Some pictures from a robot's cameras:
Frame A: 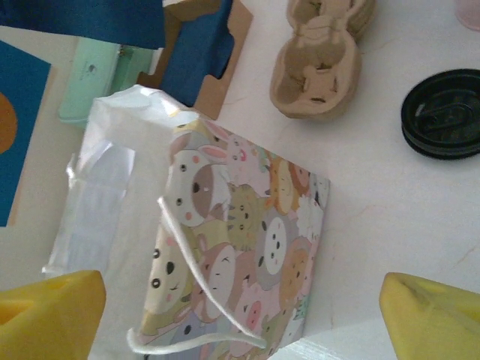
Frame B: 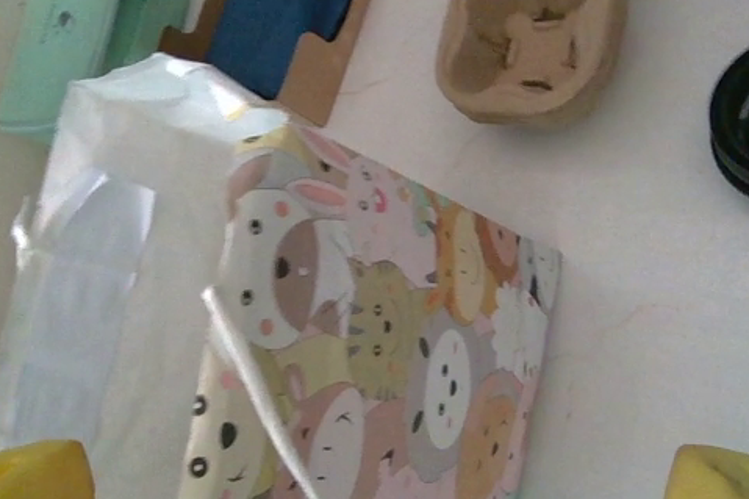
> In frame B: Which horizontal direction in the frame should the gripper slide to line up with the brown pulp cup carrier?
Right
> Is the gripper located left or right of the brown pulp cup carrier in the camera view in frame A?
Left
